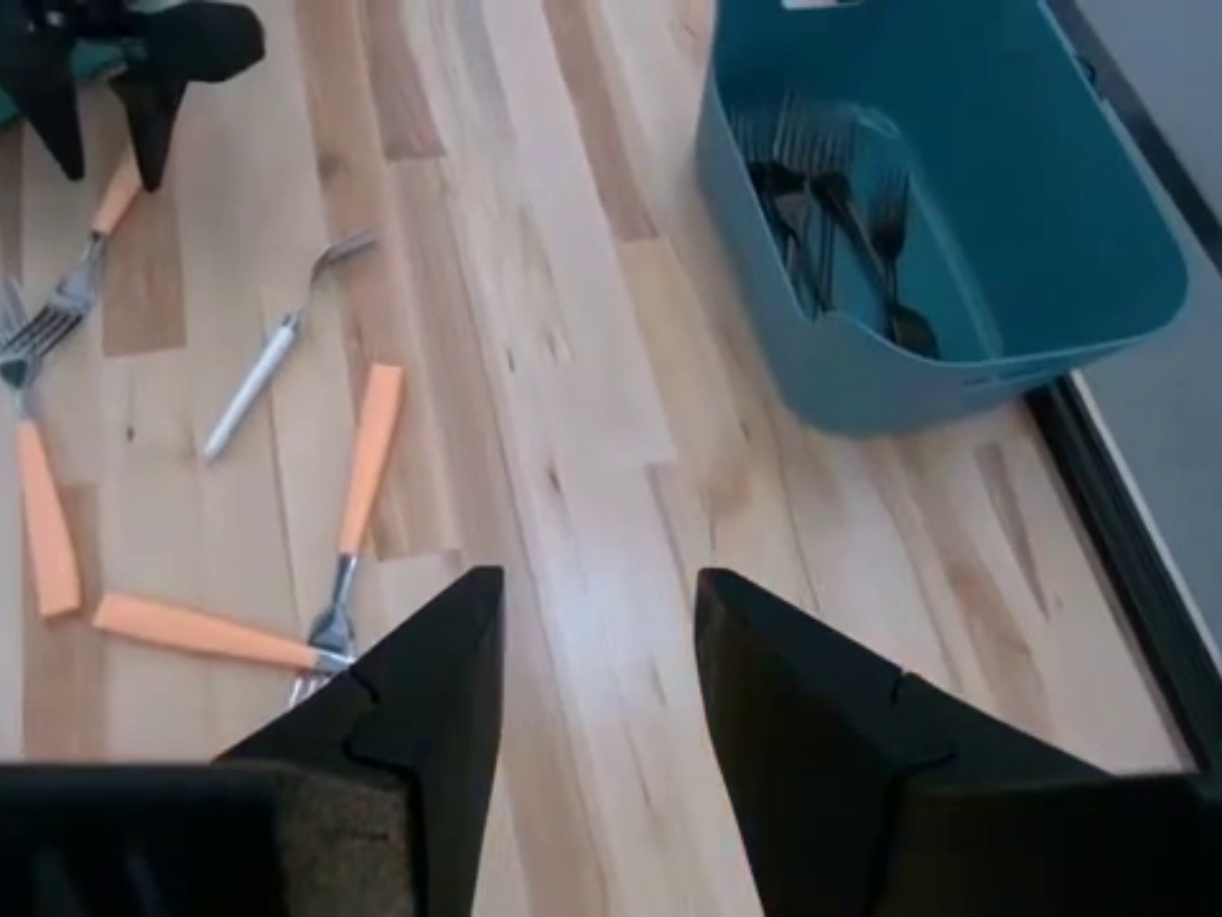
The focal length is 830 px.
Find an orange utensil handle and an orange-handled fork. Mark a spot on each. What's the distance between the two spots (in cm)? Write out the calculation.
Orange utensil handle: at (166, 625), depth ≈ 40.7 cm
Orange-handled fork: at (380, 403), depth ≈ 46.1 cm
Gap in the image plane ≈ 14.9 cm
Depth gap = 46.1 - 40.7 = 5.4 cm
Distance = √(gap in the image plane² + depth gap²) = √(14.9² + 5.4²) = 15.8 cm
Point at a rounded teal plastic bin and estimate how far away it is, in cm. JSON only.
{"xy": [1042, 271], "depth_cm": 47.9}
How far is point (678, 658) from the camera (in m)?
0.430
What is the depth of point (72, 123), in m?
0.457
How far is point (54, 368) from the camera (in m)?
0.462
